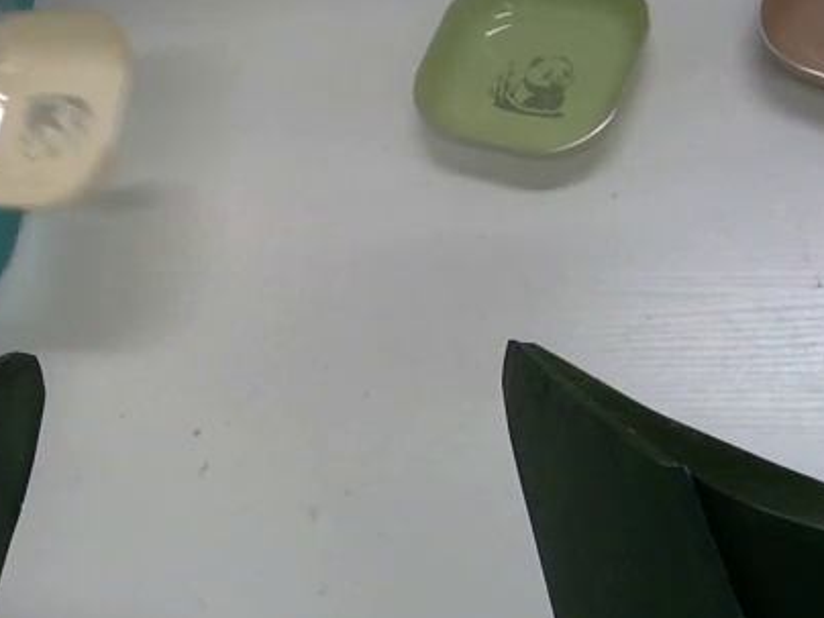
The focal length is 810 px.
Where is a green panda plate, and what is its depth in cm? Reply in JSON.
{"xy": [525, 72], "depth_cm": 56.7}
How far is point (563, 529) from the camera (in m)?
0.117
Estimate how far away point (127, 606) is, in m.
0.538
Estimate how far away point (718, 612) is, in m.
0.073
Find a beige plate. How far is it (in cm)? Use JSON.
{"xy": [21, 92], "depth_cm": 55.9}
